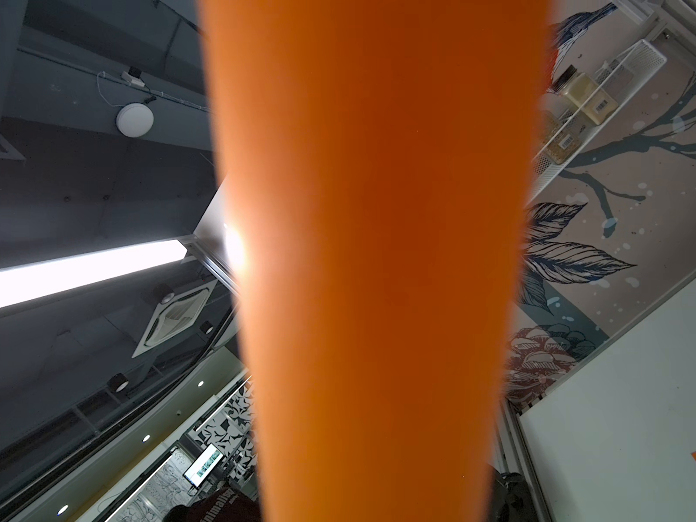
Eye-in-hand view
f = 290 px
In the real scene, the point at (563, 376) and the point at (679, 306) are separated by 11 inches, point to point.
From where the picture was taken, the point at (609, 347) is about 22 inches away.
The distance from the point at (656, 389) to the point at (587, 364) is 6 inches.
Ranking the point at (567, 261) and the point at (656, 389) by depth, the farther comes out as the point at (567, 261).
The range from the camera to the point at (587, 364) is 23 inches.
